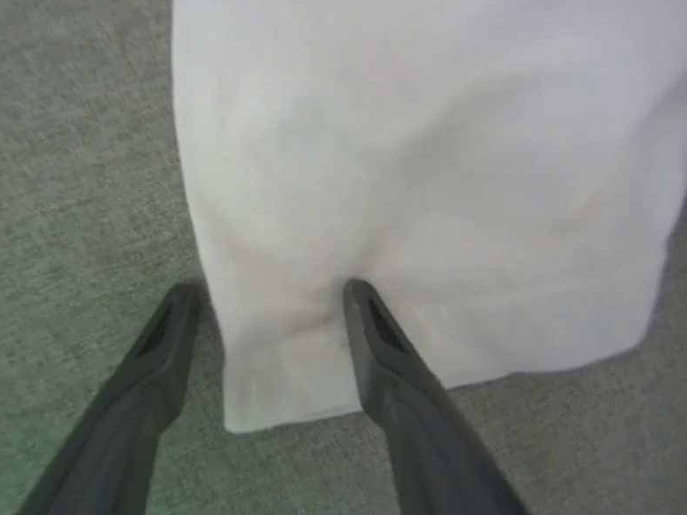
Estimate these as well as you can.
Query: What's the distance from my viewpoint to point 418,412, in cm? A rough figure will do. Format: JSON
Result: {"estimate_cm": 7}
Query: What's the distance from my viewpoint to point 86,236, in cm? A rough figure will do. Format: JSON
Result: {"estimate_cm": 8}
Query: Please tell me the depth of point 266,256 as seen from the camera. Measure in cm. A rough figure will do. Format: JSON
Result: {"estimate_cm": 9}
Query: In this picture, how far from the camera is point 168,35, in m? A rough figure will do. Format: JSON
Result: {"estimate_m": 0.09}
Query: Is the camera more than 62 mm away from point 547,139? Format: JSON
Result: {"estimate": true}
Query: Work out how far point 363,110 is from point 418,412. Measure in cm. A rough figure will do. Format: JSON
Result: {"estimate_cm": 6}
